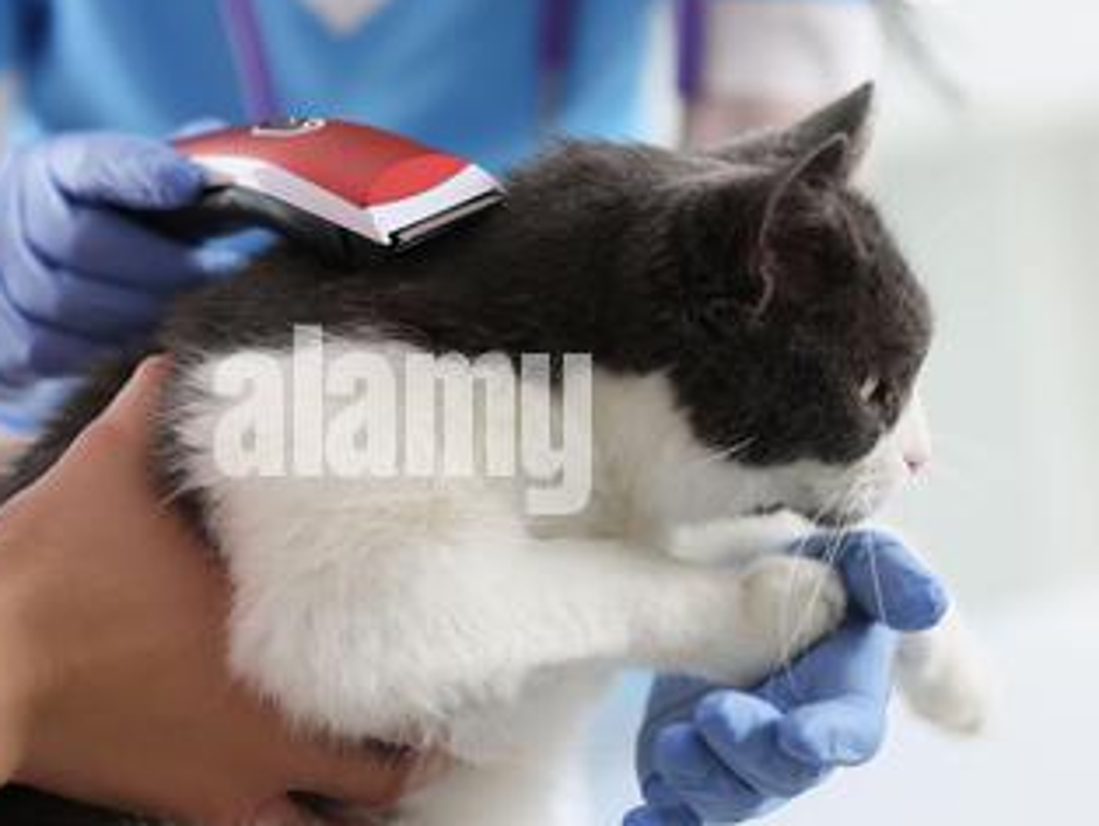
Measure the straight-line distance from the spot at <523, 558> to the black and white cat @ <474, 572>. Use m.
0.020
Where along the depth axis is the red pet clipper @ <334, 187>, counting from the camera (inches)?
33.1
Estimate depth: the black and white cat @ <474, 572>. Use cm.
84.0
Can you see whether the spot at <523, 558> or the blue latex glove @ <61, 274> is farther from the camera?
blue latex glove @ <61, 274>
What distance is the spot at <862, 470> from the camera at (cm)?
89.9
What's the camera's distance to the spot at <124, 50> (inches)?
48.3
